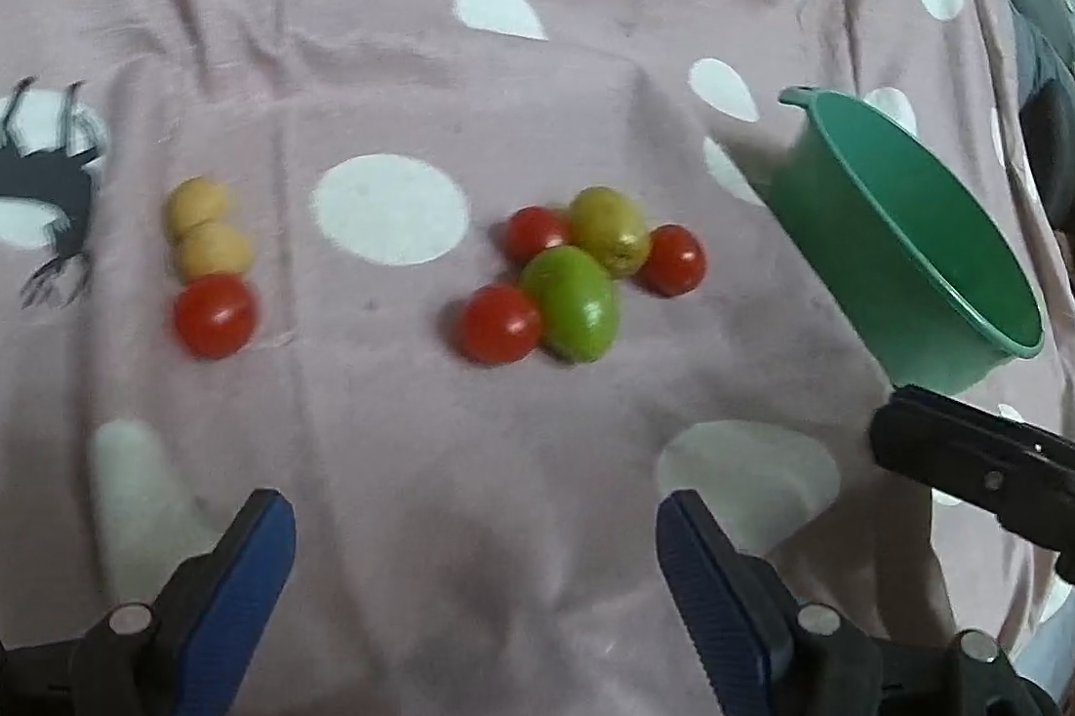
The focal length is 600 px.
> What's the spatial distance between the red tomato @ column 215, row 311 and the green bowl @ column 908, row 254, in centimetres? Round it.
28
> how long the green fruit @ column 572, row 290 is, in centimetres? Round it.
4
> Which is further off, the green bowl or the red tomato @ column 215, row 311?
green bowl
